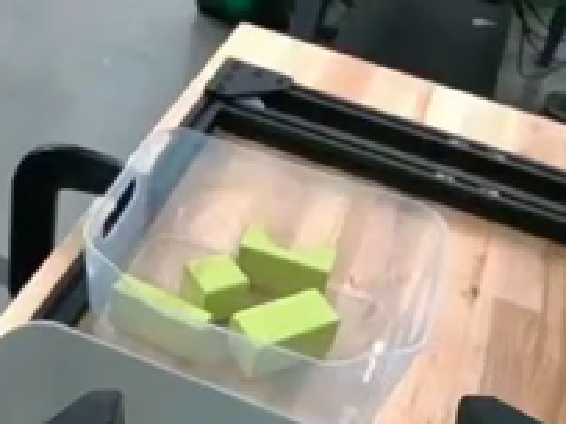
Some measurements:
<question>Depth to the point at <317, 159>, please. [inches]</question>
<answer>29.0in</answer>
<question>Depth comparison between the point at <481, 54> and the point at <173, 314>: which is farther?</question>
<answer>the point at <481, 54></answer>
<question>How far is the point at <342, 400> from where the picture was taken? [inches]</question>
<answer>19.8in</answer>
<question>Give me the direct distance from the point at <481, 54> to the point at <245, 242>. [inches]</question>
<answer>72.3in</answer>
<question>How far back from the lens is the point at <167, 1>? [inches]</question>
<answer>114.2in</answer>
